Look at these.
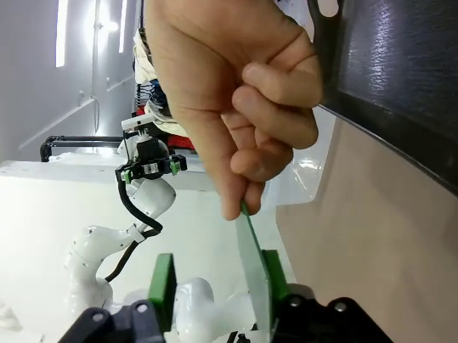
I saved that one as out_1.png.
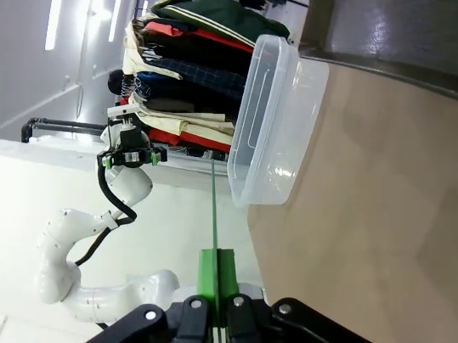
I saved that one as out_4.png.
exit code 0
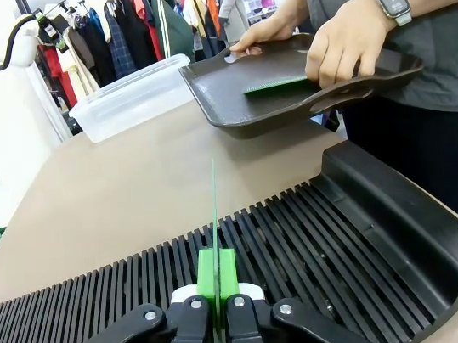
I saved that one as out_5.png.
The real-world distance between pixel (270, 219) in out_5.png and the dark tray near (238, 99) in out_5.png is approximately 23 cm.
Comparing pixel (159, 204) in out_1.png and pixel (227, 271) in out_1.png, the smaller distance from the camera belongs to pixel (159, 204) in out_1.png.
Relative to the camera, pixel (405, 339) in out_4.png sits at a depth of 23 cm.
